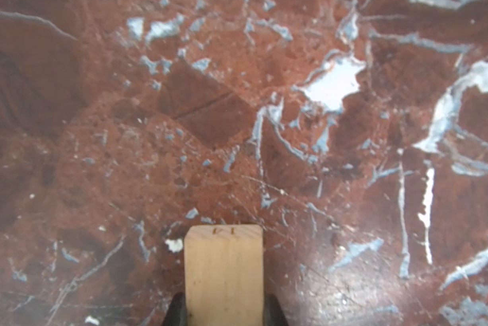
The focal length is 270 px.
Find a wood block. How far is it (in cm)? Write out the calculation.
Position in the image: (223, 248)
Edge pixels: (188, 313), (263, 311)
Span in pixels = sqrt((263 - 188)**2 + (313 - 311)**2) = 75 px
Physical span ~ 2.4 cm
Depth = focal length * physical span / span in pixels = 270 * 2.4 / 75 = 8.6 cm
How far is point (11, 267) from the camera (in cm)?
10.1
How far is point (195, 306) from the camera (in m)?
0.08
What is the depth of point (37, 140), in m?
0.10
